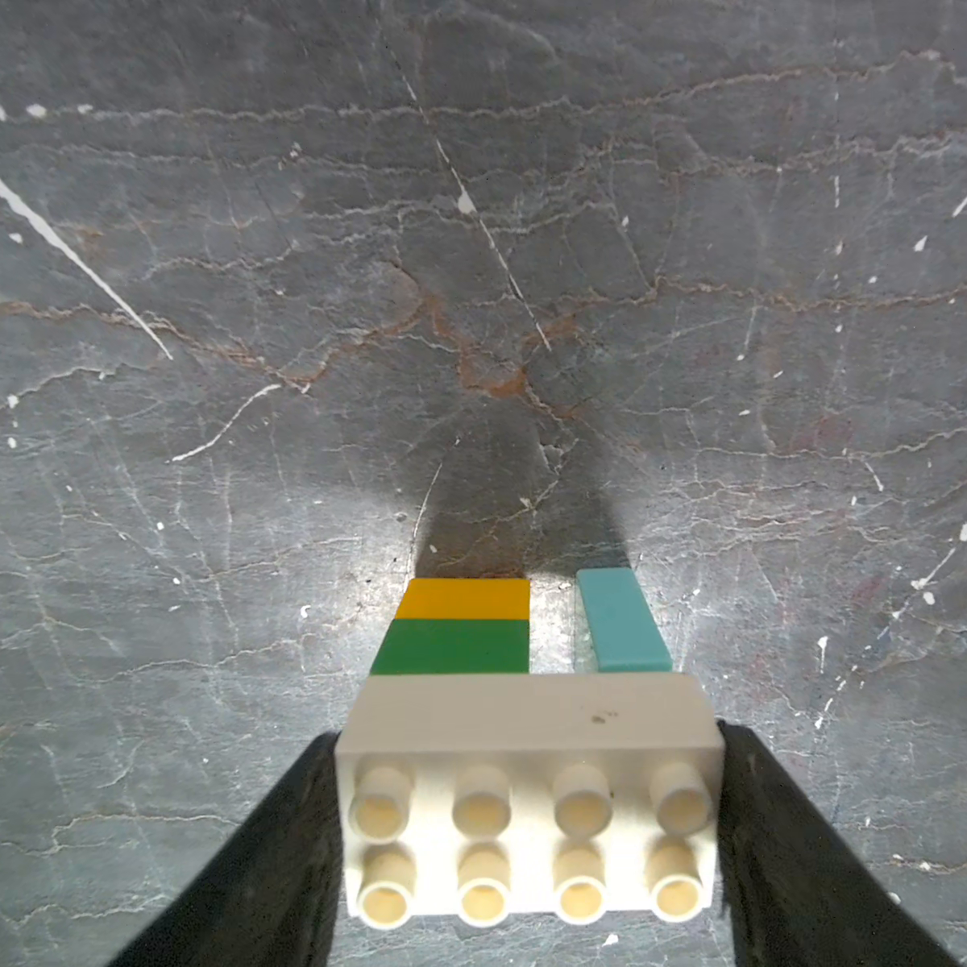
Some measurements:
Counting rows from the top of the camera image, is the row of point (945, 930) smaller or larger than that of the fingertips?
larger
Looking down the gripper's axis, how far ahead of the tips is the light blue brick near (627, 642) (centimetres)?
2.6 cm
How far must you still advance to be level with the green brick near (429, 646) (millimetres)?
24 mm
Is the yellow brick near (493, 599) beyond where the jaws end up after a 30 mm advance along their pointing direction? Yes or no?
yes
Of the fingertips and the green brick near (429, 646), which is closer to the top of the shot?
the green brick near (429, 646)
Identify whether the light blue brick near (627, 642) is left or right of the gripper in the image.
right
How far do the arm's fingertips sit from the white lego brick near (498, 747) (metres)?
0.015 m
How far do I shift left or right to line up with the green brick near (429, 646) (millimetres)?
left by 22 mm
